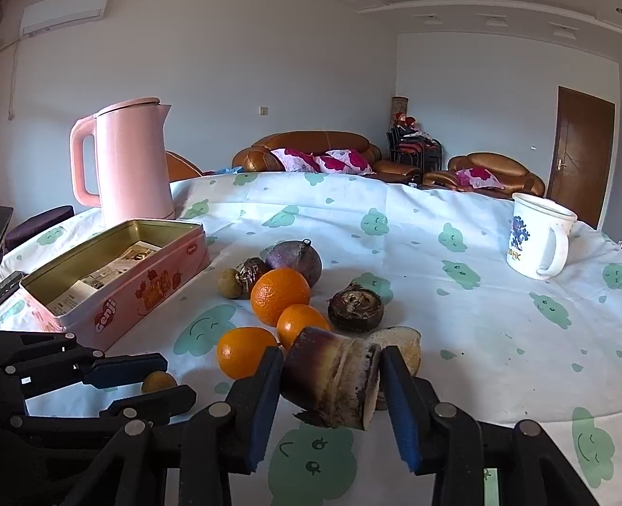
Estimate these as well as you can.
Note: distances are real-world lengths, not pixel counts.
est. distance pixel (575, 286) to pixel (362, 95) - 4.161 meters
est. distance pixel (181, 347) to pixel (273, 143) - 2.848 meters
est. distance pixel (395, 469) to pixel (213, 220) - 0.443 meters
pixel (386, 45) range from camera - 3.704 meters
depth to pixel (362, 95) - 3.712 meters
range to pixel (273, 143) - 2.779 meters
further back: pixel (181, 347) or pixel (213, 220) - pixel (213, 220)
